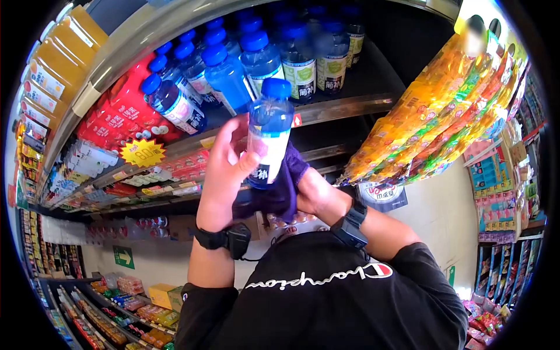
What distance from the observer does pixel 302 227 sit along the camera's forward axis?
1.303 metres

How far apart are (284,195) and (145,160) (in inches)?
16.21

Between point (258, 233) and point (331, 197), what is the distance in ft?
2.830

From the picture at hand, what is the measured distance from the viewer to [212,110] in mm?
414

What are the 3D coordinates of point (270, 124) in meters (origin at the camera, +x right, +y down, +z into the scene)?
(-0.012, -0.058, 0.241)

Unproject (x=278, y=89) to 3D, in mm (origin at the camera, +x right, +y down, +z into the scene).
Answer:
(-1, -103, 220)

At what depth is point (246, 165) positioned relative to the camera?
0.223 m

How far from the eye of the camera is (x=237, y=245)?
274 millimetres

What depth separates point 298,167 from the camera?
294mm

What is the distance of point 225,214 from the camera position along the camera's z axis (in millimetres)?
270

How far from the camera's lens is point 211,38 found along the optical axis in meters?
0.230

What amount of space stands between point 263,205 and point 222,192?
0.352ft

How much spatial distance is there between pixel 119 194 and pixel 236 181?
34.73 inches

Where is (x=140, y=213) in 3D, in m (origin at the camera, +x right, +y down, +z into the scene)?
(-1.259, 0.419, 1.226)

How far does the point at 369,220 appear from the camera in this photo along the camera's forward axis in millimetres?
280

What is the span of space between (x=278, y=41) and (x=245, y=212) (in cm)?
33.6

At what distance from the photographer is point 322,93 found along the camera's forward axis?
362 millimetres

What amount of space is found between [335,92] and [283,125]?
0.648 ft
